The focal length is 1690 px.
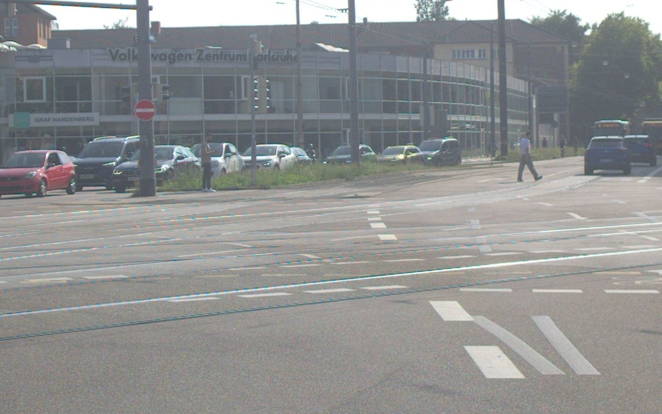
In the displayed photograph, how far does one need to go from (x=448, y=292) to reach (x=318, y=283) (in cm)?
184

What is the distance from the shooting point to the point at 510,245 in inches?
897

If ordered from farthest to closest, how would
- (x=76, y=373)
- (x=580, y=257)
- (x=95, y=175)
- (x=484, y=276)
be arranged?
(x=95, y=175) → (x=580, y=257) → (x=484, y=276) → (x=76, y=373)

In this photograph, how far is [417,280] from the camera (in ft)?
57.2

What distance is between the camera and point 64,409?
973 cm

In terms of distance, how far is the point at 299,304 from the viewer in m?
15.3

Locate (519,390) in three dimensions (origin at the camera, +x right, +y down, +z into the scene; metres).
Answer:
(1.18, 1.13, 10.61)

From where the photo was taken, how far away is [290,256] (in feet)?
70.5

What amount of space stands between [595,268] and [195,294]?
4.92 m

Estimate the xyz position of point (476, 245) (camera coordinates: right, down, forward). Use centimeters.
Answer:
(198, 52, 2304)

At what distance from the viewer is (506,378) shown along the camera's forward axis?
11090 mm

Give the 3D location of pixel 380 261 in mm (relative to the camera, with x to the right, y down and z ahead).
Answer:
(597, 651, 20409)

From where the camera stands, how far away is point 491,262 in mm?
20122

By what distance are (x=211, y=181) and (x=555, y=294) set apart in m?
36.6

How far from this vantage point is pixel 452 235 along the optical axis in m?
25.5

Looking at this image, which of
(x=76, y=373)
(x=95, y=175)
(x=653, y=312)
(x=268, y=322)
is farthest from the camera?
(x=95, y=175)

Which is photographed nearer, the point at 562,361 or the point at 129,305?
the point at 562,361

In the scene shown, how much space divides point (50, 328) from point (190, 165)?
38620 millimetres

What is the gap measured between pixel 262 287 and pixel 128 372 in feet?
19.0

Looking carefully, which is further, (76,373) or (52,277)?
(52,277)

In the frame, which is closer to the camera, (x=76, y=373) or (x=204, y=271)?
(x=76, y=373)

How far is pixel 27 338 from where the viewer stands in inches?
509

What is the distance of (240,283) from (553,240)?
746 cm
